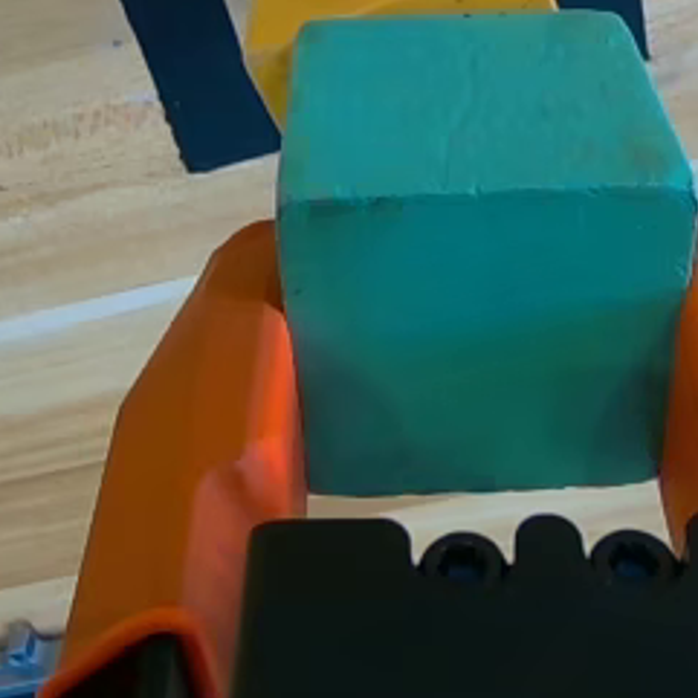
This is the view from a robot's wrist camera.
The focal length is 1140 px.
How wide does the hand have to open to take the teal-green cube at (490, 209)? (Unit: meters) About 0.039 m
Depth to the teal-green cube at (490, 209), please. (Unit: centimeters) About 10.7 cm
